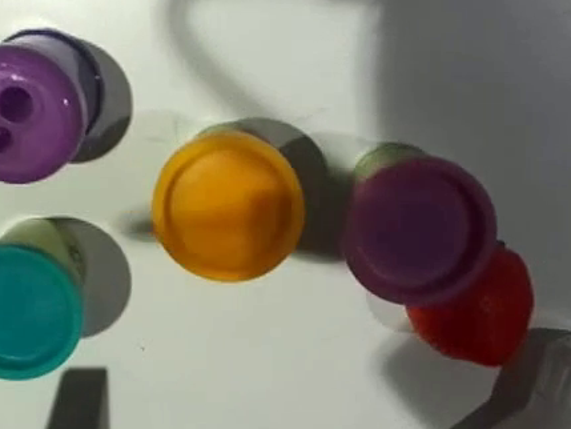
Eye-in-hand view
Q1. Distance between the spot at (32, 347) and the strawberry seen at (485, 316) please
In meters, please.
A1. I get 0.159 meters.

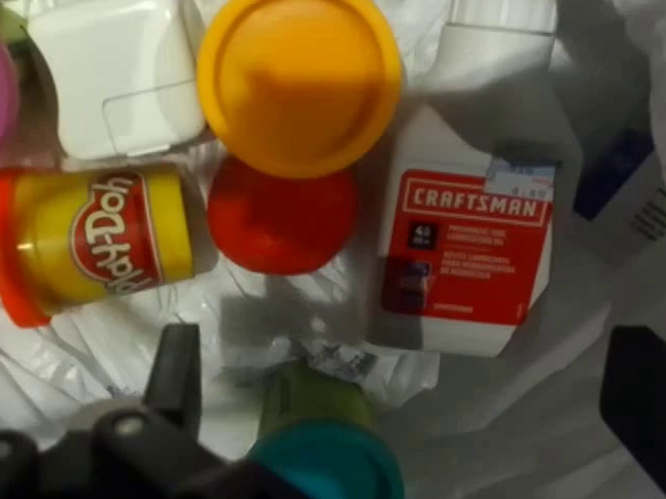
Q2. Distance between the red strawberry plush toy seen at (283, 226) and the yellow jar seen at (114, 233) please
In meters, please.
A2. I get 0.048 meters.

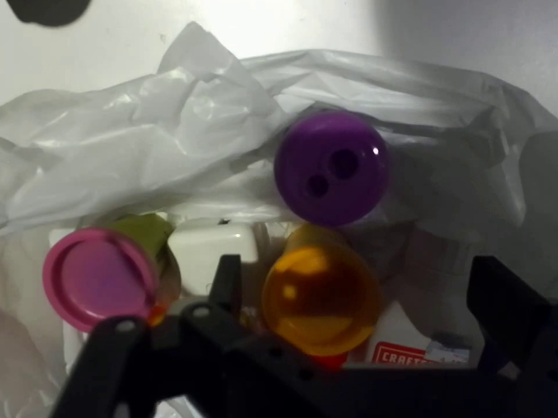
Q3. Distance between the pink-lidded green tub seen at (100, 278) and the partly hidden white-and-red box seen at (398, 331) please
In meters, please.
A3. I get 0.140 meters.

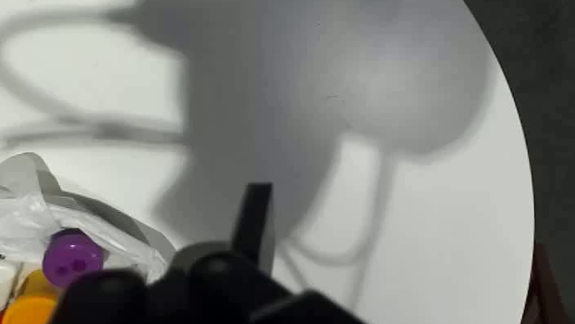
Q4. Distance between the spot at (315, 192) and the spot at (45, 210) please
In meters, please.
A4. I get 0.236 meters.

